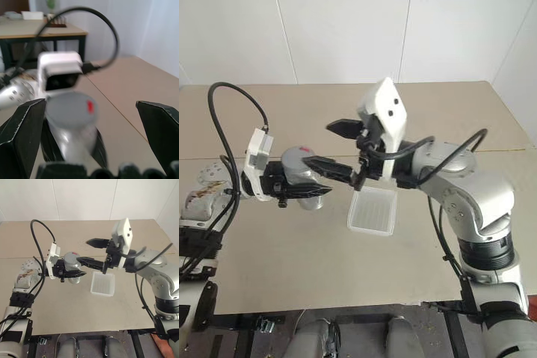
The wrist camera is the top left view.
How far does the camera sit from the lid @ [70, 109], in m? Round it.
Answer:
0.13
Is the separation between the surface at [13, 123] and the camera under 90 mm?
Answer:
yep
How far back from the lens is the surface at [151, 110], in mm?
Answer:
87
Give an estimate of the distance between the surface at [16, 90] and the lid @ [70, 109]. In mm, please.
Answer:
140
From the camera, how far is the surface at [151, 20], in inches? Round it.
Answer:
31
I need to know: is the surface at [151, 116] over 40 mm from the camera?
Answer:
yep
